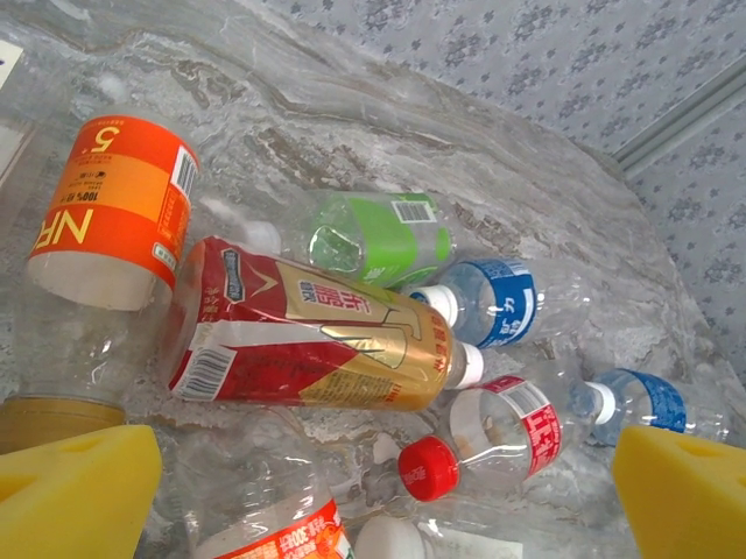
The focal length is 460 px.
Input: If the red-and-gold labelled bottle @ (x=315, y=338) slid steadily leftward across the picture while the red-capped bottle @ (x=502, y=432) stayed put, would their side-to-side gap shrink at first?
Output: No
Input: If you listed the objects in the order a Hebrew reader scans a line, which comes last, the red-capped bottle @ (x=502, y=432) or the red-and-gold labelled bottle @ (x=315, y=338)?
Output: The red-and-gold labelled bottle
